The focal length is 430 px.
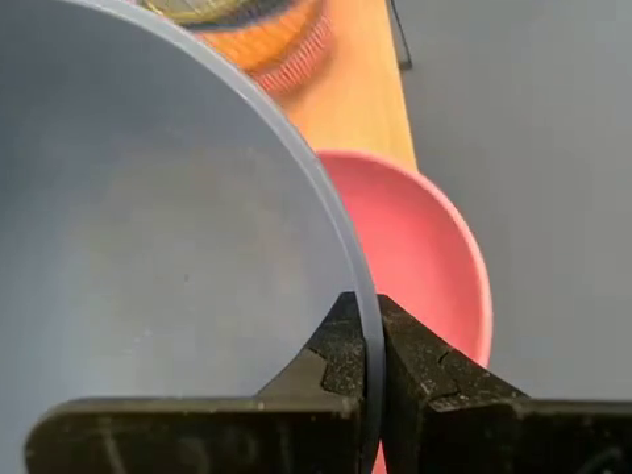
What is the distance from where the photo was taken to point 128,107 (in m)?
0.116

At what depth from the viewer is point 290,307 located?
0.119 m

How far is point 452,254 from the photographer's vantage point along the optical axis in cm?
20.6

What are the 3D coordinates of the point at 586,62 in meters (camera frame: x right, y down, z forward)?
(0.273, -0.176, 0.417)

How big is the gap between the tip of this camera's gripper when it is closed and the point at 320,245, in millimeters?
20

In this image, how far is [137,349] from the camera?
0.141m

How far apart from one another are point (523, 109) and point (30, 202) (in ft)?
1.438

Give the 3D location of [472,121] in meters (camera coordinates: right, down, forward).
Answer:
(0.167, -0.123, 0.447)

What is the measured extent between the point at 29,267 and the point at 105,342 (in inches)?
1.42

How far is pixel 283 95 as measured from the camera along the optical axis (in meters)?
0.361

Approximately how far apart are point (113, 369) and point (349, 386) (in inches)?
4.42

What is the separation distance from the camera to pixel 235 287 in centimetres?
12.7

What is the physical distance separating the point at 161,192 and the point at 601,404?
12.0 centimetres

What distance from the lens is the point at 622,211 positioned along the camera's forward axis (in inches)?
14.32

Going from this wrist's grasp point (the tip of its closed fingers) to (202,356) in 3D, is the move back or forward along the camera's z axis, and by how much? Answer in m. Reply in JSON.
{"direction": "forward", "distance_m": 0.024}

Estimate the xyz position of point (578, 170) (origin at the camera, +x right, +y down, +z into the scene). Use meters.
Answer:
(0.247, -0.063, 0.389)

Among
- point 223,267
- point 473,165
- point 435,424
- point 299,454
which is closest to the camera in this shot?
point 299,454

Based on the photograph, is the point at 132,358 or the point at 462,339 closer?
the point at 132,358

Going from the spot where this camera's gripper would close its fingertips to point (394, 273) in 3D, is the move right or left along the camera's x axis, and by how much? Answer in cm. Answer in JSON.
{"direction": "right", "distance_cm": 3.0}

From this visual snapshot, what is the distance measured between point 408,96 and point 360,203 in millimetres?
305

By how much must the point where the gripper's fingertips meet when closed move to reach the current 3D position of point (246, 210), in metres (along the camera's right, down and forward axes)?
(-0.032, -0.027, 0.010)

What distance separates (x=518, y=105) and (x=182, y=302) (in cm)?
42.0

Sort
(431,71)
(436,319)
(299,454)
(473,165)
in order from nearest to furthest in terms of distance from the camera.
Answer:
(299,454) < (436,319) < (473,165) < (431,71)

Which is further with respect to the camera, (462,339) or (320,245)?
(462,339)

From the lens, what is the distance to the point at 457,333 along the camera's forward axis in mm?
198

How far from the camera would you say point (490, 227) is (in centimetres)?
40.5
